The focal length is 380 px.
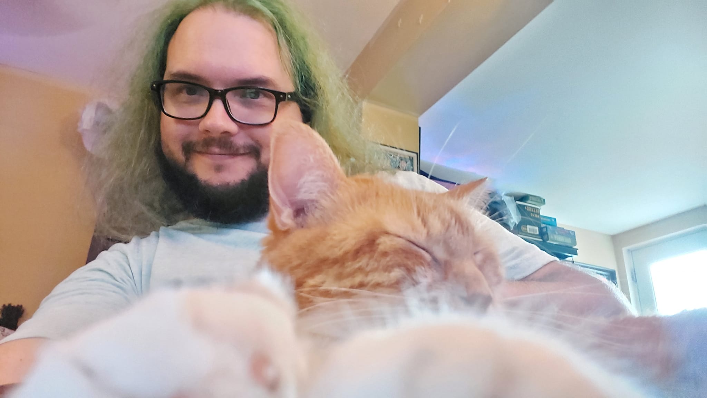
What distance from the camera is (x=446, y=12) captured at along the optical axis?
3.23 feet

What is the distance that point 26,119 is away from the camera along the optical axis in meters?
0.72

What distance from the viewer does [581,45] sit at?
1.94 ft

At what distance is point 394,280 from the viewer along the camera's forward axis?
0.95 feet

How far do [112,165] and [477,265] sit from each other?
0.62 m

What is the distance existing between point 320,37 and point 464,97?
0.32 m

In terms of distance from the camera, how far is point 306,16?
79cm

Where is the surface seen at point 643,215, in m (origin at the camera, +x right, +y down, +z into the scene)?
(0.31, 0.02, 0.40)

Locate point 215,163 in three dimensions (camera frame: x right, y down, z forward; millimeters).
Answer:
(-172, -44, 472)

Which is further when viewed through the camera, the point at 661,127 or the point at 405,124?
the point at 405,124

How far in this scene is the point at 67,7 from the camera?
958mm

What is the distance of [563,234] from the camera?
1.40ft

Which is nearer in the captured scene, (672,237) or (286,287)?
(286,287)

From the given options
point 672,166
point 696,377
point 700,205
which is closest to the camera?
point 696,377

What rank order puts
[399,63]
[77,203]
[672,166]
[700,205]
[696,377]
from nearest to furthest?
[696,377]
[700,205]
[672,166]
[77,203]
[399,63]

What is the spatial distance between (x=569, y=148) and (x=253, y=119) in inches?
15.5

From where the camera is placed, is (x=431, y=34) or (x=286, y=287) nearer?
(x=286, y=287)

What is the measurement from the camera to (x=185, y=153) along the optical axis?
1.63 feet

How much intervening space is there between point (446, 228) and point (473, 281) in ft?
0.21

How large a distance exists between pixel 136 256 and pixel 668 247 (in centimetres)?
60

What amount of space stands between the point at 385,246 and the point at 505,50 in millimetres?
571

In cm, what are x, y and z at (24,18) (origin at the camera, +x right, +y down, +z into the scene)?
(-79, -43, 90)

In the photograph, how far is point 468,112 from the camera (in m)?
0.60
